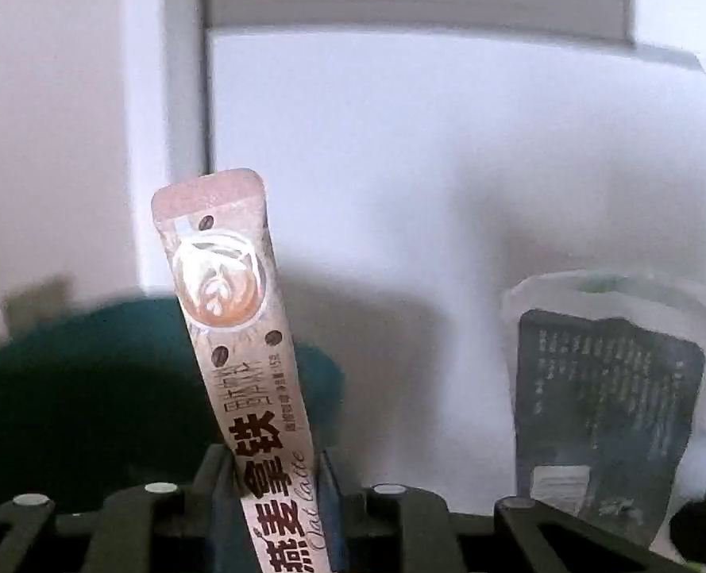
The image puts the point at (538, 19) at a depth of 42.2 cm.
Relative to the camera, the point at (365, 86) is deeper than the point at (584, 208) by 7.6 cm.
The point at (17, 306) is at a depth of 53.4 cm.
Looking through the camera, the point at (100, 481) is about 44.2 cm away.
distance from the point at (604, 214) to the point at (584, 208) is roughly 1.7 cm
